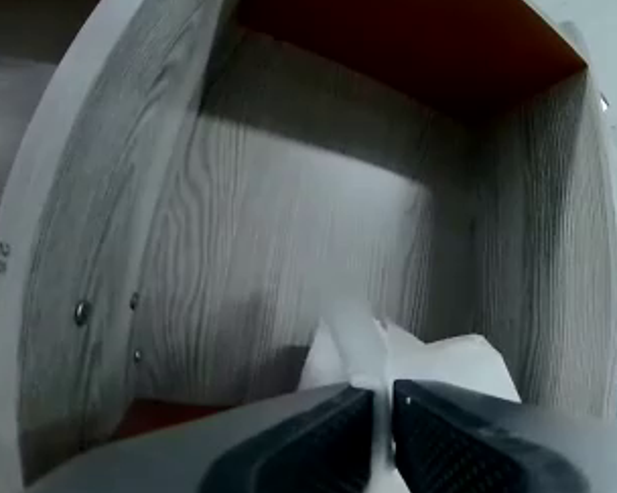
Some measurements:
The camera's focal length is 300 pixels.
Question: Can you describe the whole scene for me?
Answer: I'm looking into an open compartment with grey wood-grain panels and reddish-brown surfaces at the top and bottom. A crumpled white item lies in the lower part, right by my dark gripper fingers. Small metal fittings or holes are visible on the left panel, and the view is a little blurry.

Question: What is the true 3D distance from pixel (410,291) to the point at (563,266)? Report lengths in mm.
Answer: 113

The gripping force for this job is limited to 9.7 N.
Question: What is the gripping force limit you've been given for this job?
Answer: My gripping force limit is 9.7 N.

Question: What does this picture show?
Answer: It shows my two dark gripper fingers at a soft-looking white item inside a grey wood-grain compartment.

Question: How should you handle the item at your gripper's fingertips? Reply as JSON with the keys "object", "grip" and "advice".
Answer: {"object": "crumpled white item that looks like paper, cloth or thin plastic", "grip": "gentle pinch", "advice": "Close the fingers softly on a fold and move slowly so it doesn't tear or snag."}

